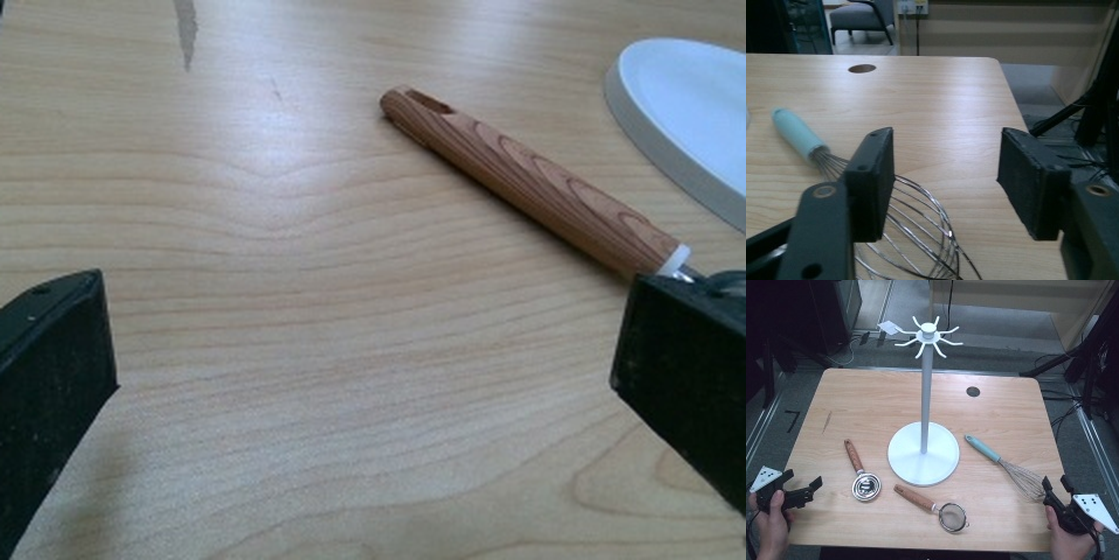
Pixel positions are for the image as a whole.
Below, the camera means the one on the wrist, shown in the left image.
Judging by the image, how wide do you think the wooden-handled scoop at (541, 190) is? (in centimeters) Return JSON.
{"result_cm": 1.8}
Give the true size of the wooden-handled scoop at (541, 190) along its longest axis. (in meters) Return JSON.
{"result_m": 0.117}
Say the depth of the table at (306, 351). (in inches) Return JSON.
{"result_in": 5.3}
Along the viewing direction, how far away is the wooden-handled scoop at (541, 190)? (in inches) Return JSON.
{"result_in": 7.0}
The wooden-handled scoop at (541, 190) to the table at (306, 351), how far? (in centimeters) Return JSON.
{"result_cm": 10.6}
